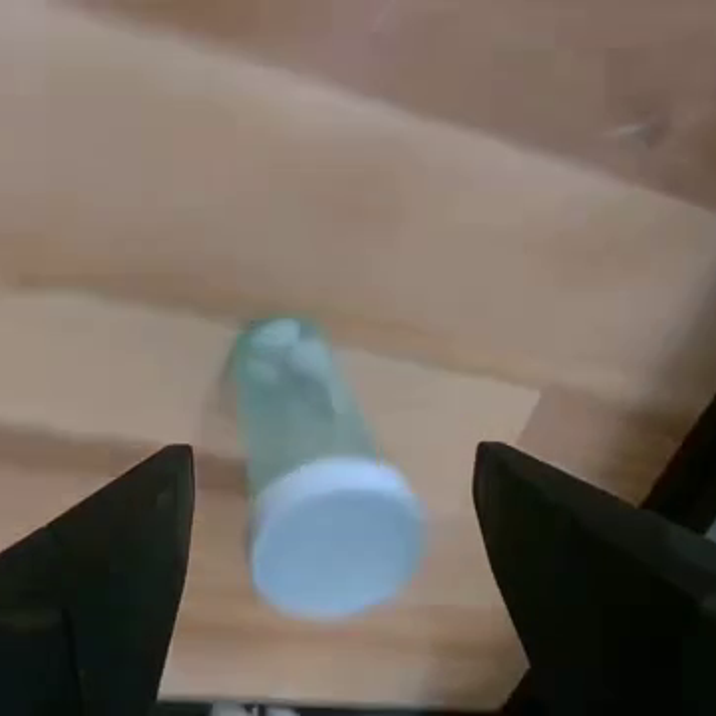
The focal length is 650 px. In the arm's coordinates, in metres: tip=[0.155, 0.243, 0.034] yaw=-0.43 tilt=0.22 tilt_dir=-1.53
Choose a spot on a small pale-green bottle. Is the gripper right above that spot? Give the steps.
Small pale-green bottle: pixel (305, 468)
Where the gripper would land: (345, 465)
Offset right in the image ≈ -0.009 m
Offset up in the image ≈ 0.009 m
Image right, in the arm's axes = (cos(yaw), sin(yaw)) = (cos(-0.43), sin(-0.43)) = (0.909, -0.417)
Image up, in the arm's axes = (-sin(yaw), cos(yaw)) = (0.417, 0.909)
Move = offset right · image right + offset up · image up = -0.009 · (0.909, -0.417) + 0.009 · (0.417, 0.909) = (-0.004, 0.012) m
Target = tip + move = (0.155, 0.243) + (-0.004, 0.012) = (0.151, 0.255) m
Length of the move = √((-0.004)² + 0.012²) = 0.013 m
Lined up (within 0.02 m)? 0.013 < 0.02, so yes
